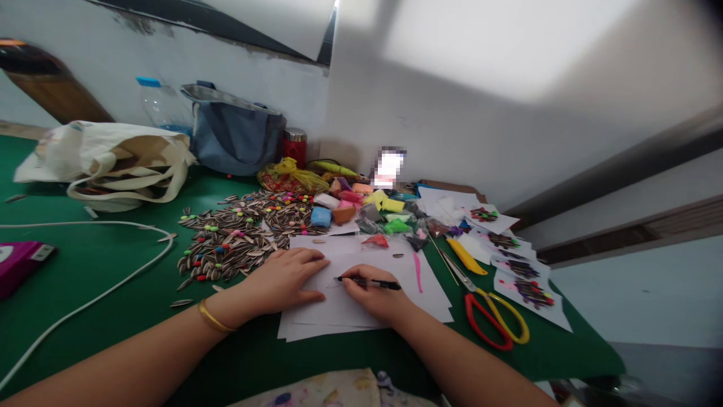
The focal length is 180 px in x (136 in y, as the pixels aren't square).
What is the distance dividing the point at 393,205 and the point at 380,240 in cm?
16.0

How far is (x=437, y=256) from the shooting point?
43.7 centimetres

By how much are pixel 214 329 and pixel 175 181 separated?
383mm

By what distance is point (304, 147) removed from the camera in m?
0.495

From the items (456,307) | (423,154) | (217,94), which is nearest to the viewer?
(456,307)

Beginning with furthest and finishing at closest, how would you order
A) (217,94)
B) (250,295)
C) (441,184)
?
1. (441,184)
2. (217,94)
3. (250,295)

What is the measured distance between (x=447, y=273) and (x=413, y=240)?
117mm

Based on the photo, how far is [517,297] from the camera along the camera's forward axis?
393 mm

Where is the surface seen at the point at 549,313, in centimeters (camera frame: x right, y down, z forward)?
(41.3, 30.1, 38.2)

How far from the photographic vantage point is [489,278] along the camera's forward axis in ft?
1.382

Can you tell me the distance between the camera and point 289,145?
459mm

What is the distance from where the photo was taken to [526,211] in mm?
766

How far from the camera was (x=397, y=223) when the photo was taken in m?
0.437

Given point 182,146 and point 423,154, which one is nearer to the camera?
point 182,146

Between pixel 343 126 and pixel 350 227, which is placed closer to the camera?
pixel 350 227

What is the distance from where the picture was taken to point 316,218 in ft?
1.357

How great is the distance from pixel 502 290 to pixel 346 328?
1.192 ft

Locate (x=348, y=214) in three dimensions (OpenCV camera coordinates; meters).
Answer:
(-0.014, 0.026, 0.438)

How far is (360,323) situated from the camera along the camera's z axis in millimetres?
293

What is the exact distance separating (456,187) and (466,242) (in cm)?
28.7

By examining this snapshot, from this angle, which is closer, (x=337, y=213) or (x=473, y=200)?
(x=337, y=213)

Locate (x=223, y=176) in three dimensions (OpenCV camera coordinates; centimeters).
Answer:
(-36.3, -11.1, 50.2)

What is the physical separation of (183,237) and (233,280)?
0.151m
